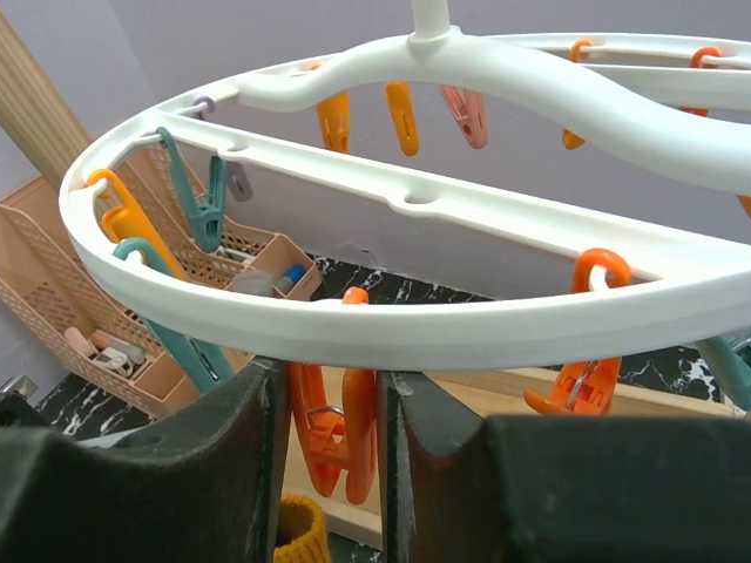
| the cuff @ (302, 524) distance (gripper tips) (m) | 0.09 |
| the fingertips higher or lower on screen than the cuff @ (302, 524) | higher |
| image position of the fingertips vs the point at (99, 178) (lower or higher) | lower |
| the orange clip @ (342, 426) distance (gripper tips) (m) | 0.02 |
